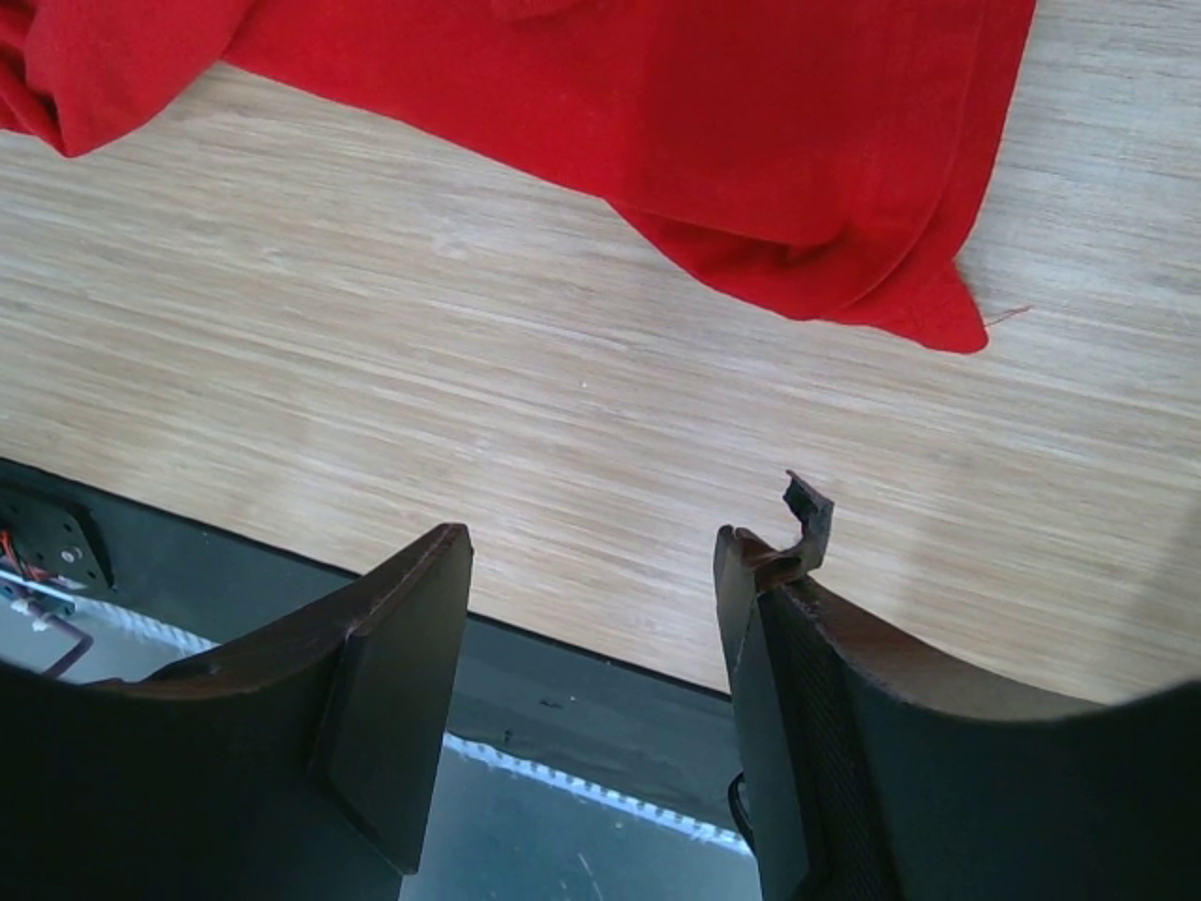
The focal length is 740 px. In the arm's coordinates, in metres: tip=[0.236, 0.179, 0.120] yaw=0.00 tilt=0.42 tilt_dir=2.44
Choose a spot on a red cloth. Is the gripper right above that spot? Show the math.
Red cloth: pixel (798, 149)
Going straight down, the gripper lands at: (707, 322)
Offset right in the image: about 0.024 m
Offset up in the image: about 0.061 m
Image right, in the arm's axes = (cos(yaw), sin(yaw)) = (cos(0.00), sin(0.00)) = (1.000, 0.000)
Image up, in the arm's axes = (-sin(yaw), cos(yaw)) = (0.000, 1.000)
Move = offset right * image right + offset up * image up = 0.024 * (1.000, 0.000) + 0.061 * (0.000, 1.000) = (0.024, 0.061) m
Target = tip + move = (0.236, 0.179) + (0.024, 0.061) = (0.260, 0.240) m
Length of the move = sqrt(0.024^2 + 0.061^2) = 0.066 m
Lined up (within 0.02 m)? 0.066 >= 0.02, so no
